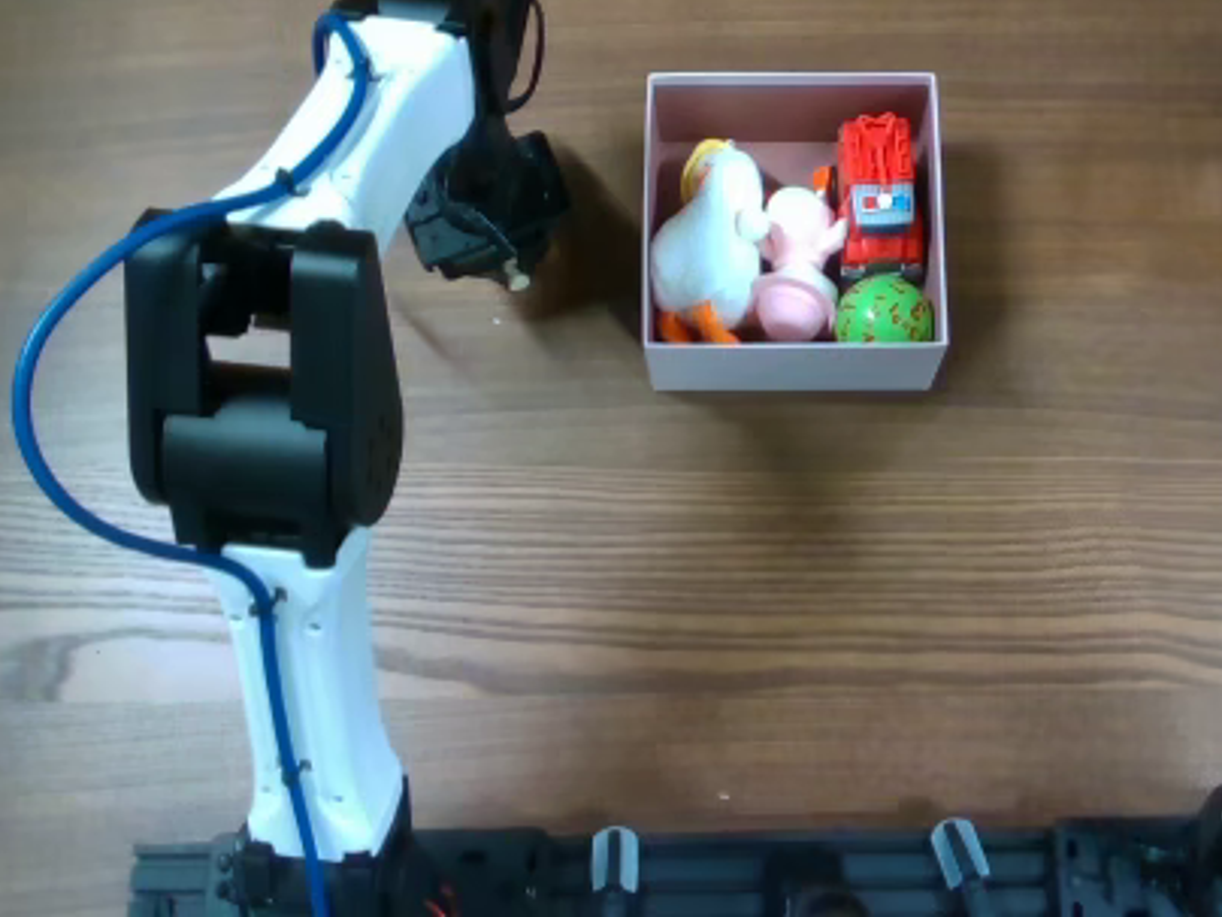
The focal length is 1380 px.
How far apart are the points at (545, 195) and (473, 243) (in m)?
0.05
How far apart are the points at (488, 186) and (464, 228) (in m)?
0.04
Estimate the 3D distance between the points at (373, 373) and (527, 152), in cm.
35.4
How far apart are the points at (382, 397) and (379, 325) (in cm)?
3.2
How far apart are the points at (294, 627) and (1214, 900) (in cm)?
49.7
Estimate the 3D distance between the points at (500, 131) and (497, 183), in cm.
3.5
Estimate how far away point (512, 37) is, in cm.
79.9
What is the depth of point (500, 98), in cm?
73.4
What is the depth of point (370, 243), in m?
0.53
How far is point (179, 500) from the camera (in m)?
0.55
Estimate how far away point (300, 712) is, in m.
0.62
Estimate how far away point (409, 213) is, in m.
0.86
